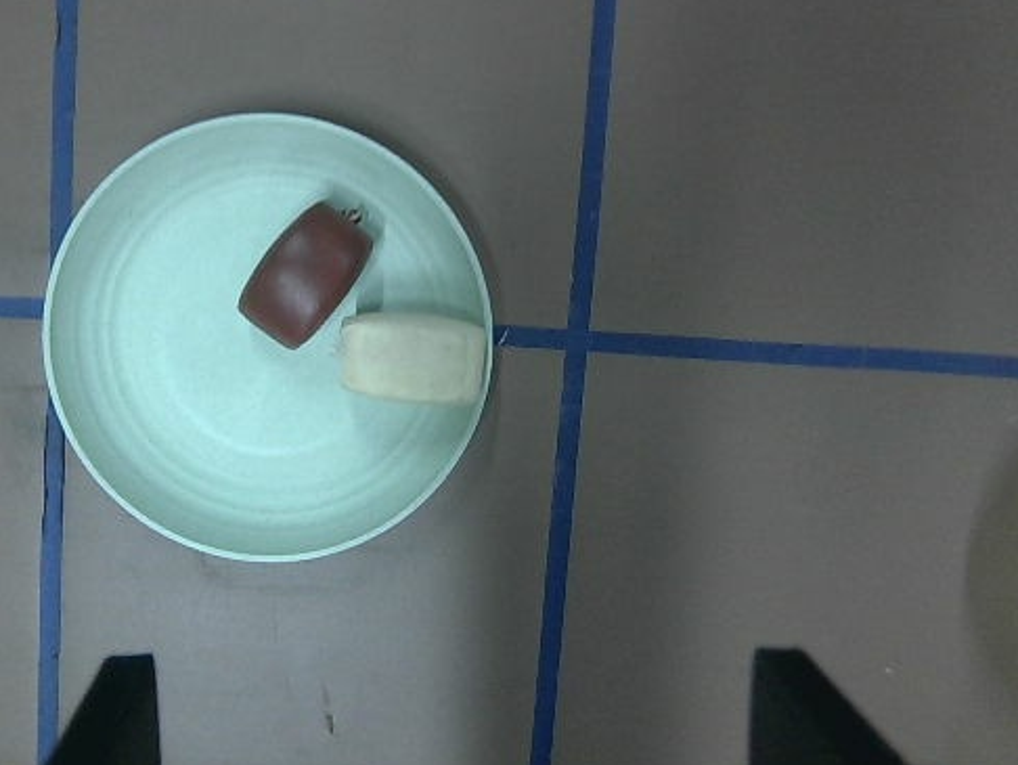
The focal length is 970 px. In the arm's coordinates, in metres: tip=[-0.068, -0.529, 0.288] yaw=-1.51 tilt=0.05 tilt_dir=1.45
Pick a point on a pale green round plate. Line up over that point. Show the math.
Pale green round plate: pixel (229, 439)
Going straight down, the gripper lands at: (429, 409)
Offset right in the image ~ -0.093 m
Offset up in the image ~ -0.022 m
Image right, in the arm's axes = (cos(yaw), sin(yaw)) = (cos(-1.51), sin(-1.51)) = (0.061, -0.998)
Image up, in the arm's axes = (-sin(yaw), cos(yaw)) = (0.998, 0.061)
Move = offset right * image right + offset up * image up = -0.093 * (0.061, -0.998) + (-0.022) * (0.998, 0.061) = (-0.028, 0.091) m
Target = tip + move = (-0.068, -0.529) + (-0.028, 0.091) = (-0.096, -0.438) m
Distance to move = sqrt((-0.028)**2 + 0.091**2) = 0.095 m
Lined up before the move (within 0.02 m)? 0.095 >= 0.02, so no
